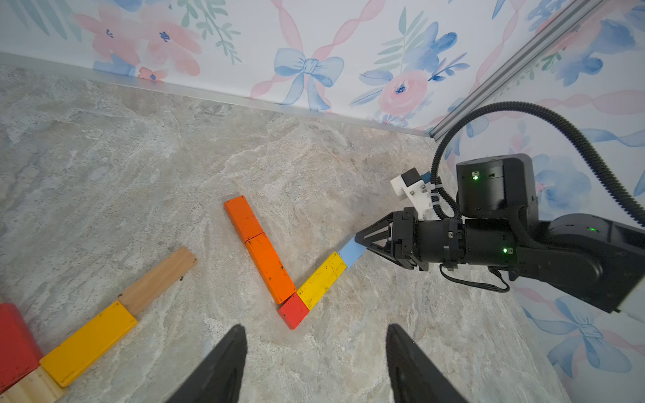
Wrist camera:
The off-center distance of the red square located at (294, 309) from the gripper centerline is 1.2 inches left.
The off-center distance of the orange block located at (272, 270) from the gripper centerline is 2.4 inches left.
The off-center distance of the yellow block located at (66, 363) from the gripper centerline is 8.5 inches left.
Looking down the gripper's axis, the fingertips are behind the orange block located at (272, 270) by 6.7 inches.
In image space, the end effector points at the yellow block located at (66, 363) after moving down.
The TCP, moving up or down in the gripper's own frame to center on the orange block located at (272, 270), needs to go 4.8 inches down.
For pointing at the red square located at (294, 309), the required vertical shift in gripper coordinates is down.
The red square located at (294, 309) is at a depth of 11.5 inches.
